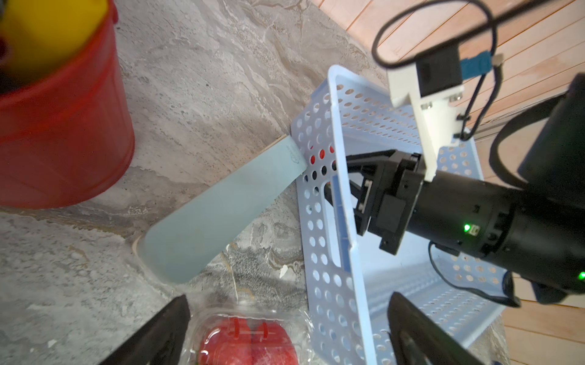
How much should the hand move up or down, in its own frame, to line up with the container at (x=65, y=123)? Roughly is fine. Up by 75 mm
Left/right offset of the container at (x=65, y=123) with respect to the end effector? Roughly is fine. Left by 75 mm
Advance the TCP 20 mm along its approach direction: would it remain short of the container at (x=65, y=123)? Return a boolean. False
